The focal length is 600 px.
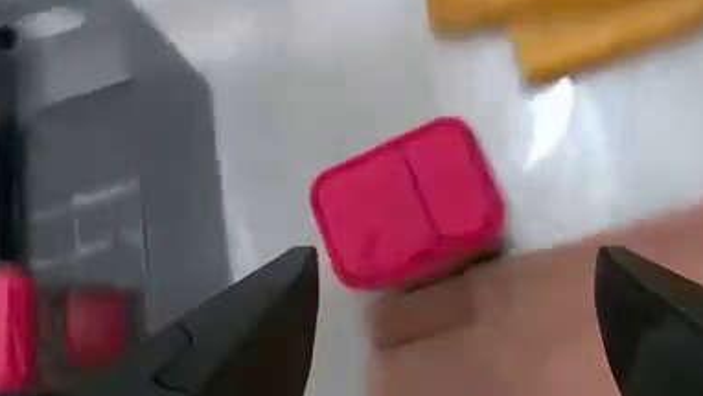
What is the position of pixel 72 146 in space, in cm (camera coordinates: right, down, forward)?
(-15.9, -3.0, 35.7)

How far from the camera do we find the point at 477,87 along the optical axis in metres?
0.302

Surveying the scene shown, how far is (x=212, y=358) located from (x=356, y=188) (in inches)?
6.06

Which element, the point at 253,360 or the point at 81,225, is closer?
the point at 253,360

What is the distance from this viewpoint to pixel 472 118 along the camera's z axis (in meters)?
0.299

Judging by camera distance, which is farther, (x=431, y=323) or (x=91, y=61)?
(x=91, y=61)

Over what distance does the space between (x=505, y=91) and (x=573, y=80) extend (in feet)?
0.113

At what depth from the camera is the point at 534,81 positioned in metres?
0.294

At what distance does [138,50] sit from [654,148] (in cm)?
26.3

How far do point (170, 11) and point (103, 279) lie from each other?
159 millimetres

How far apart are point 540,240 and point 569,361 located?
5.7 cm

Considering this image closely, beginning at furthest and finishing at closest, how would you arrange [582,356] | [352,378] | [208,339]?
[352,378]
[582,356]
[208,339]

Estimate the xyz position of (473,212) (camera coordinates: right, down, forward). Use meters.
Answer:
(0.043, 0.005, 0.205)

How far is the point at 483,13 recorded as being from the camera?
0.987 ft

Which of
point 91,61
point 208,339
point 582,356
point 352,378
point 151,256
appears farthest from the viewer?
point 91,61

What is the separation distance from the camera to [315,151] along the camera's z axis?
0.318 metres

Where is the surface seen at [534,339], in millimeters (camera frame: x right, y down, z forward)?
(80, 62, 255)

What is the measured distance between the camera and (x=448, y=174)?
0.210 m

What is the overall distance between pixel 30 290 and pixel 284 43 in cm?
17.5

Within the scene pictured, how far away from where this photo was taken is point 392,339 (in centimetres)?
27.5

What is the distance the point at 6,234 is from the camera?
0.350 meters

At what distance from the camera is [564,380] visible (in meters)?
0.248

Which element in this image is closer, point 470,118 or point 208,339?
point 208,339
